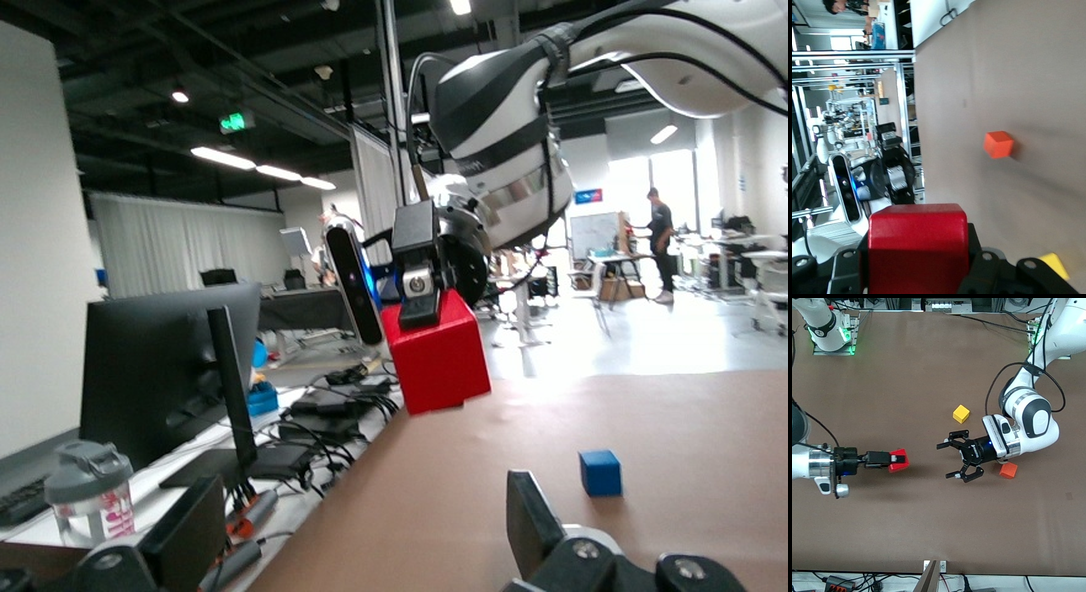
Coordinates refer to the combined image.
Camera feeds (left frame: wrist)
Estimate the blue cube at (600,472)'s real width, not how big it looks in the image. A rough figure will do. Tell me briefly. -> Roughly 56 mm.
